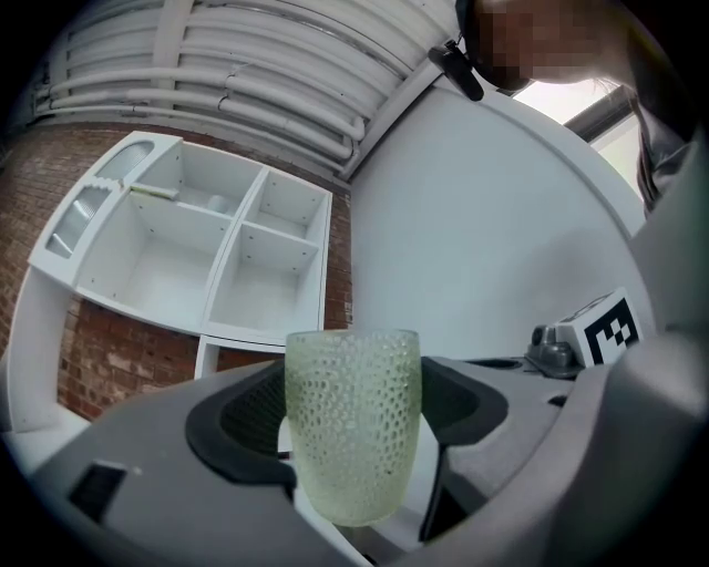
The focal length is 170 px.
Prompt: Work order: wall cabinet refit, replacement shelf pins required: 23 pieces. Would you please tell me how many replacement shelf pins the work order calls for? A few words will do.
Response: 23 pieces

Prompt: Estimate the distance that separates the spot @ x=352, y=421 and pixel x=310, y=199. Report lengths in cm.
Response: 79.0 centimeters

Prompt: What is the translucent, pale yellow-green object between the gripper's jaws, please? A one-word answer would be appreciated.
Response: Cup

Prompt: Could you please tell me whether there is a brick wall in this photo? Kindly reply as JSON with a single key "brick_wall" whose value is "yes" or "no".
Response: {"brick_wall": "yes"}

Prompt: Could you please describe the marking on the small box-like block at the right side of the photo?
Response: It has a black-and-white square marker pattern on it.

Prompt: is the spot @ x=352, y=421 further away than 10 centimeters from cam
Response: Nope

